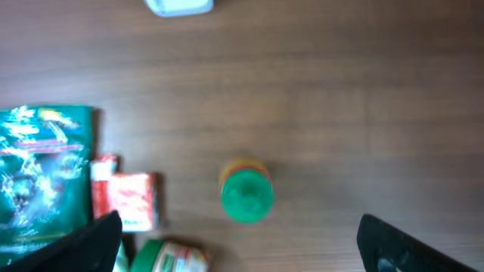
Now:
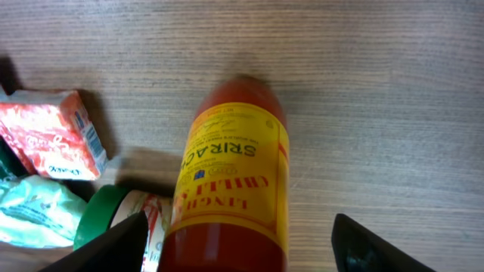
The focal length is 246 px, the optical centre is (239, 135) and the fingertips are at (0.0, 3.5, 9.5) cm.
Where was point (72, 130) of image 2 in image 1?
[149, 190]
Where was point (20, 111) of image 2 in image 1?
[122, 177]
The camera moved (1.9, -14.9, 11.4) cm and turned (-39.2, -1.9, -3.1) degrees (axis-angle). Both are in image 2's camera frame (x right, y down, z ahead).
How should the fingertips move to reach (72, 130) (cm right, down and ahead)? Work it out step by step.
Match in image 1: (149, 190)
Lens distortion: small
With the camera's turn undone = (149, 190) rotated by (39.2, 1.9, 3.1) degrees = (152, 7)
Shift in y = 7 − 130 = -123 px
Pixels from centre = 7 − 135 = -128 px
Depth = (focal length × move down − pixels from centre × move ahead) / shift = (246 × (-14.9) − (-128) × 11.4) / (-123) = (-3665.4 − (-1459.2)) / (-123) = -2206.2 / (-123) = 17.9 cm
Right of the camera ≈ -12.3 cm
Down from the camera ≈ -0.4 cm
Offset = (right, down, depth) − fingertips = (-12.3, -0.4, 17.9) − (0.0, 3.5, 9.5) = (-12.3, -3.9, 8.4) cm
If I closed now, would that point be between the fingertips? no
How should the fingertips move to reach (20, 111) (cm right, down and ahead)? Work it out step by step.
Match in image 1: (122, 177)
Lens distortion: small
With the camera's turn undone = (122, 177) rotated by (39.2, 1.9, 3.1) degrees = (119, -11)
Shift in y = -11 − 111 = -122 px
Pixels from centre = -11 − 135 = -146 px
Depth = (focal length × move down − pixels from centre × move ahead) / shift = (246 × (-14.9) − (-146) × 11.4) / (-122) = (-3665.4 − (-1664.4)) / (-122) = -2001 / (-122) = 16.4 cm
Right of the camera ≈ -14.8 cm
Down from the camera ≈ -1.6 cm
Offset = (right, down, depth) − fingertips = (-14.8, -1.6, 16.4) − (0.0, 3.5, 9.5) = (-14.8, -5.1, 6.9) cm
If I closed now, would that point be between the fingertips? no
